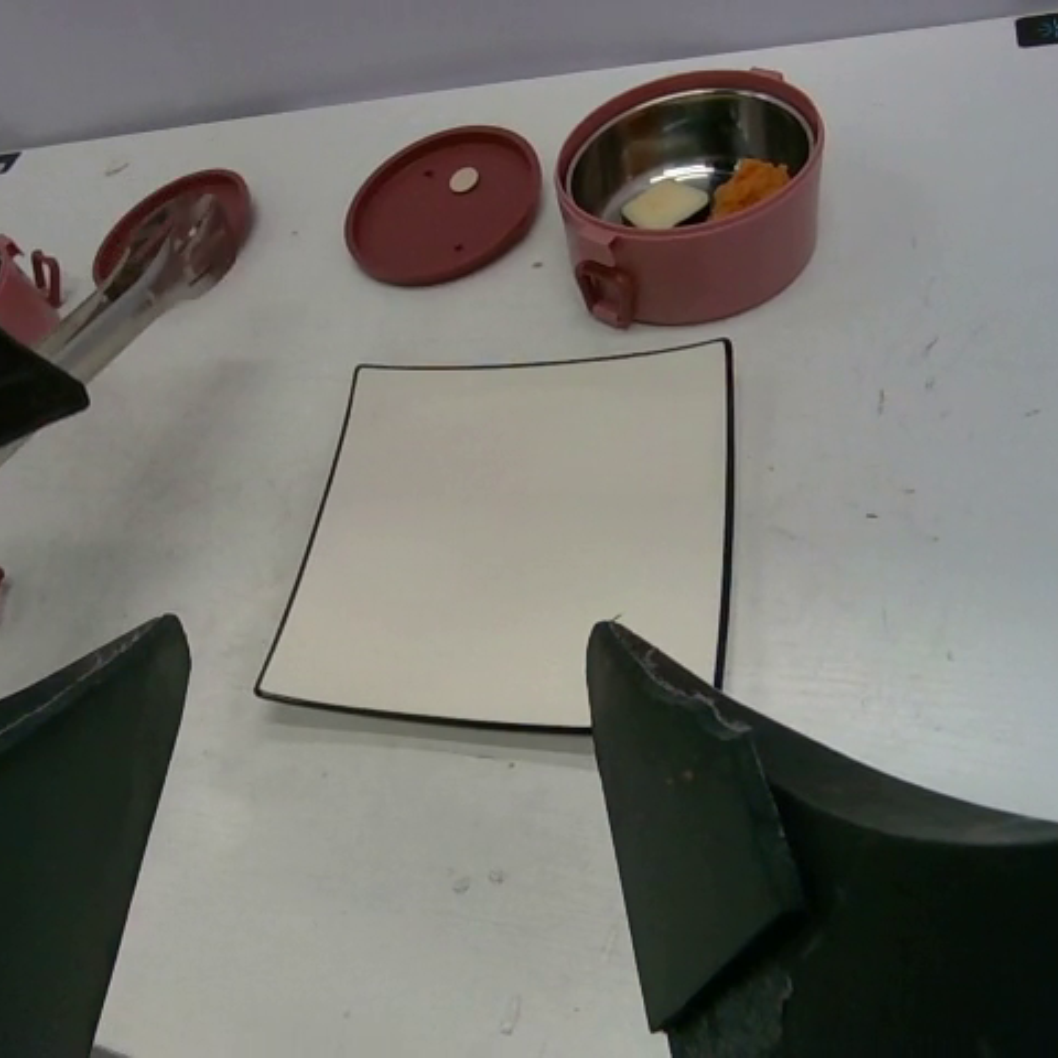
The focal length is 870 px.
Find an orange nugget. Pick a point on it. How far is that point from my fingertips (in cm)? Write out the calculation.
Where the fingertips would meet: pixel (385, 638), depth ≈ 14.9 cm
Orange nugget: pixel (750, 181), depth ≈ 48.0 cm
Forward = object depth - fingertip depth = 48.0 - 14.9 = 33.1 cm
Right of the fingertips ≈ 19.1 cm
Down from the fingertips ≈ -21.9 cm
Total distance = √(forward² + right² + down²) = √(33.1² + 19.1² + (-21.9)²) = 44.0 cm
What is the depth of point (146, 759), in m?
0.13
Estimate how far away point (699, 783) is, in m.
0.09
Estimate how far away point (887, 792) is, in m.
0.08
